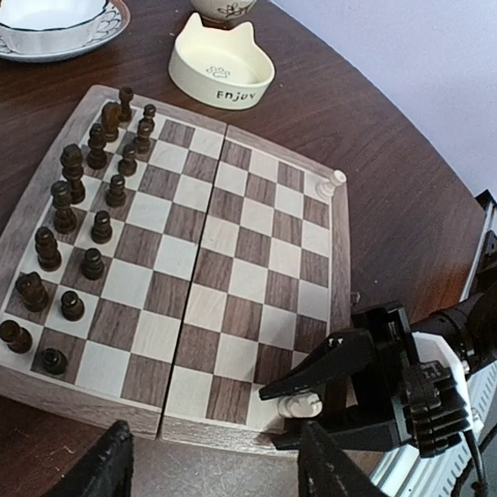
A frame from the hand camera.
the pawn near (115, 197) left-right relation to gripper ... left
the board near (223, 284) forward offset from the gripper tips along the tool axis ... 165 millimetres
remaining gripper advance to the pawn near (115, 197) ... 183 millimetres
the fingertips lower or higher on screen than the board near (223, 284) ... lower
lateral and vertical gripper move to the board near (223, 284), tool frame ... right: 4 millimetres / down: 37 millimetres
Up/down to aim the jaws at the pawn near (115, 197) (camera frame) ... up
